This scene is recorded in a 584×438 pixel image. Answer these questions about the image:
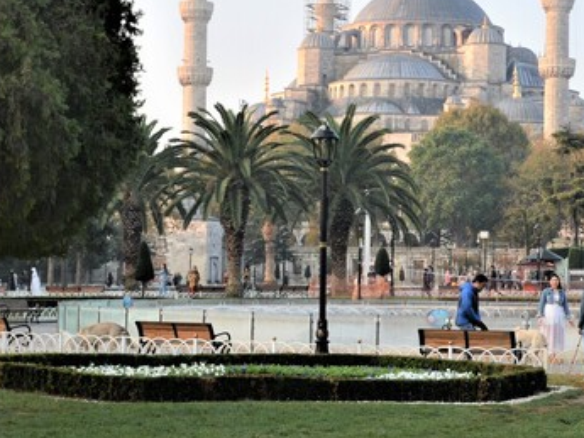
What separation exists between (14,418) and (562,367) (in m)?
8.25

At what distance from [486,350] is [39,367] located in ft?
17.1

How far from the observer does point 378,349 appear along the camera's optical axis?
21.6 meters

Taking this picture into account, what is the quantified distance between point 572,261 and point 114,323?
114 ft

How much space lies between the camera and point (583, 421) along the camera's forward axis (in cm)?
1346

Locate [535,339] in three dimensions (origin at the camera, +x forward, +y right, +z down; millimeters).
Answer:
(20799, 2974, 1469)

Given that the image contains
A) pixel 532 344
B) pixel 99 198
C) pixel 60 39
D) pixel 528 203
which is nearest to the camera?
pixel 60 39

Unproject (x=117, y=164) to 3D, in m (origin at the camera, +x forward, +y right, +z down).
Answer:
(17.39, -1.76, -0.55)

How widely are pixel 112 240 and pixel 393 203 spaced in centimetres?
3039

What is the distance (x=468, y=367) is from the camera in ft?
57.4

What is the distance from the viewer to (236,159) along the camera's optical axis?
43.5 m

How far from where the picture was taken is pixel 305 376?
15635 mm

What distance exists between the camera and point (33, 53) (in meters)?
13.1

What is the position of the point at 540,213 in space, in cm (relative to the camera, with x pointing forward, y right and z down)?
(7256, 1062, -21)

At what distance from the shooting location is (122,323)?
24.8m

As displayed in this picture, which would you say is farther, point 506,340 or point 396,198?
point 396,198

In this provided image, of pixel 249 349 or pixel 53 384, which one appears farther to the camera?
pixel 249 349

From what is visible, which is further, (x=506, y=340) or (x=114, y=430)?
(x=506, y=340)

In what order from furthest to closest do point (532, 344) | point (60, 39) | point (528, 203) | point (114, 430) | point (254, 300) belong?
1. point (528, 203)
2. point (254, 300)
3. point (532, 344)
4. point (60, 39)
5. point (114, 430)

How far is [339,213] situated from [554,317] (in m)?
24.9

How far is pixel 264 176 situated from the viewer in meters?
44.0

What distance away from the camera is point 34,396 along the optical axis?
16.1 metres

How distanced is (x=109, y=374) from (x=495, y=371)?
3779 millimetres
